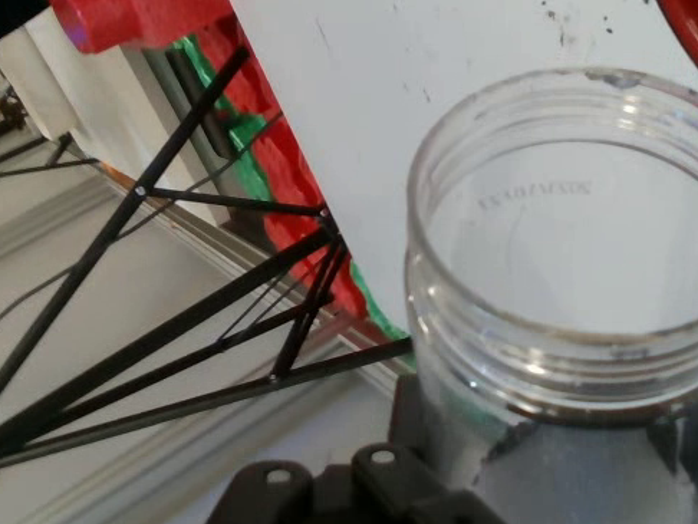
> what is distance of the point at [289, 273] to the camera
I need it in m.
1.328 m
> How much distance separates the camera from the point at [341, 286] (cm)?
113.1 cm
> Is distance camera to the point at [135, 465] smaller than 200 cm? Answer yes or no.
Yes
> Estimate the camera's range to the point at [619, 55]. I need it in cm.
35.4 cm
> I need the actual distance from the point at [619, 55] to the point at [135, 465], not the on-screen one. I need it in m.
0.896 m
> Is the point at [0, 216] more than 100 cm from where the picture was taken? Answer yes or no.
Yes
